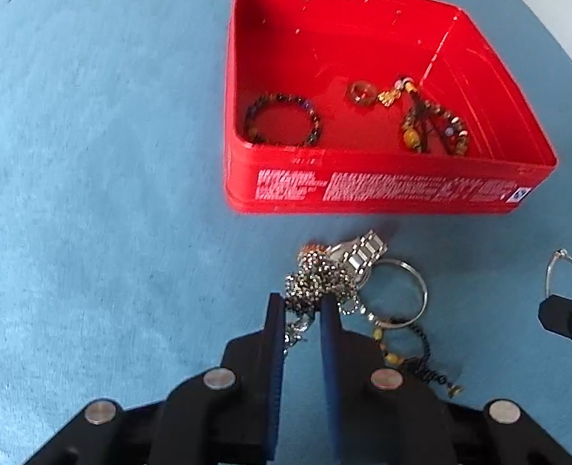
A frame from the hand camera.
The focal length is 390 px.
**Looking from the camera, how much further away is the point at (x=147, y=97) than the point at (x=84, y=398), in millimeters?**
111 millimetres

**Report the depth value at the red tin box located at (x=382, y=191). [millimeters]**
244 millimetres

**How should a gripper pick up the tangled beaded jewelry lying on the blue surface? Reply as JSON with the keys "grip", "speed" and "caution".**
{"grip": "gentle pinch around the bunched beads", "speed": "slow", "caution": "avoid tugging on snagged pieces, as strands could snap or scatter beads"}

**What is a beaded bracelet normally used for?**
Wearing on the wrist as decoration

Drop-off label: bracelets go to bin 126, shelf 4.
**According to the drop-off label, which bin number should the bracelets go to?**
Bin 126

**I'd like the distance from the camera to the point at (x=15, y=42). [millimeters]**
305 millimetres

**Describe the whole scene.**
A two-fingered gripper reaches toward a tangle of bracelets and other jewelry on a blue surface. Behind it is an open red container with printed white text along its edge, holding a few more pieces of jewelry. Part of another thin ring-shaped piece and a dark object can be seen at the right edge.

